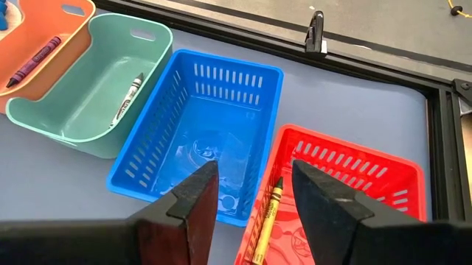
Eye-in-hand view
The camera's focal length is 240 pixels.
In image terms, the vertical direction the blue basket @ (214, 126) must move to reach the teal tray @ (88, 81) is up.
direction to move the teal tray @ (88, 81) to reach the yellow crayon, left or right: right
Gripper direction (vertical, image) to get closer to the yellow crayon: down.
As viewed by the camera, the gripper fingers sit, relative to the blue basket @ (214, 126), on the right.
